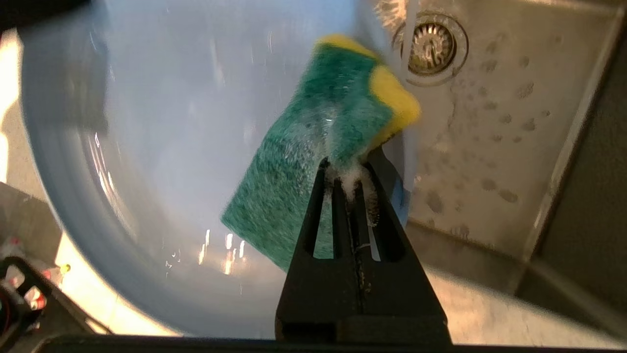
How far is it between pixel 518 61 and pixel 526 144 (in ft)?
0.380

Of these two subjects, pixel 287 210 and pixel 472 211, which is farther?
pixel 472 211

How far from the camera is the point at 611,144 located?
0.375 metres

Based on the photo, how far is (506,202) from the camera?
1.453ft

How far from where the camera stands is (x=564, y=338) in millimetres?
261

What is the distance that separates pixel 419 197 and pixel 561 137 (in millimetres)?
200

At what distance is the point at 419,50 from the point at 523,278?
349 millimetres

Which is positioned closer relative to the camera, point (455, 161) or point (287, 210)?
point (287, 210)

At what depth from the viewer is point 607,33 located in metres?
0.405

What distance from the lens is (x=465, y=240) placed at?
1.509ft

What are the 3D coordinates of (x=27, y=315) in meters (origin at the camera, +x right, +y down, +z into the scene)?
(-0.366, 0.176, 0.400)

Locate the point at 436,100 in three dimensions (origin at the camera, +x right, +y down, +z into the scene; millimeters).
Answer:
(178, -113, 465)

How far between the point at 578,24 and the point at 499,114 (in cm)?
14.5

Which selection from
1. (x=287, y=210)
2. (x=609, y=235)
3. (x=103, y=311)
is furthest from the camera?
(x=103, y=311)

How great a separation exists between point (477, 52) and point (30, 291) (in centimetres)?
69.4

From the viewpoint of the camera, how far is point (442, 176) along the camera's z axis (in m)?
0.467

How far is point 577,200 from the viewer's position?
0.400 metres

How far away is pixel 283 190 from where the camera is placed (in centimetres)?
13.1

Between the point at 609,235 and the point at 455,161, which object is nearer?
the point at 609,235

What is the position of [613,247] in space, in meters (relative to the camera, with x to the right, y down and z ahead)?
(0.305, 0.072, 0.323)

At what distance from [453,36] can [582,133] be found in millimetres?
215

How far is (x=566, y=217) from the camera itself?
1.340 ft

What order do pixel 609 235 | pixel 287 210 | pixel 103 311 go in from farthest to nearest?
pixel 103 311 → pixel 609 235 → pixel 287 210
